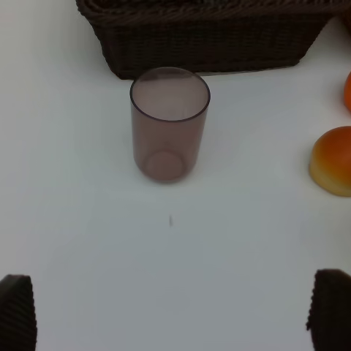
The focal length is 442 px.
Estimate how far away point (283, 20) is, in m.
0.47
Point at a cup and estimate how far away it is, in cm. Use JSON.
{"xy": [169, 122], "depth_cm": 35.1}
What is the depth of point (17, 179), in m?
0.43
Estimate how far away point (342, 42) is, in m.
0.59
